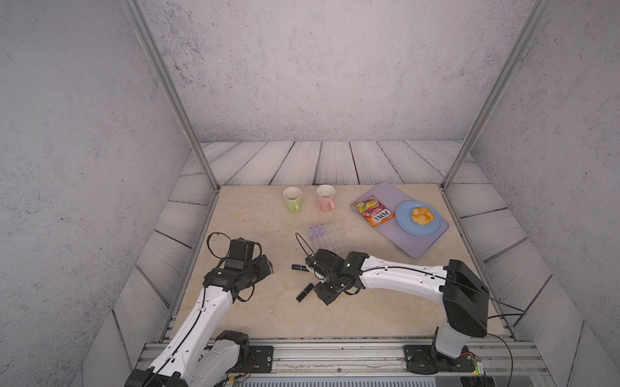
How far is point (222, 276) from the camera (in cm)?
56.7
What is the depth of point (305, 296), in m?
0.87
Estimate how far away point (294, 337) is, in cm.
81.3
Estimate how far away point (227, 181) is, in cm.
126.0
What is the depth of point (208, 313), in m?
0.49
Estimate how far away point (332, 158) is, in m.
1.15
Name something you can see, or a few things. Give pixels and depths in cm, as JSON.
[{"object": "pink mug", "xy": [325, 193], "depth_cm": 108.0}, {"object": "lavender tray", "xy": [392, 197], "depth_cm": 118.7}, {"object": "green mug", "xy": [292, 195], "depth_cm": 108.3}, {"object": "blue plate", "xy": [403, 215], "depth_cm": 108.8}, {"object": "bread roll", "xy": [422, 216], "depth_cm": 106.5}]
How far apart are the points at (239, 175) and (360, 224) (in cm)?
64.3
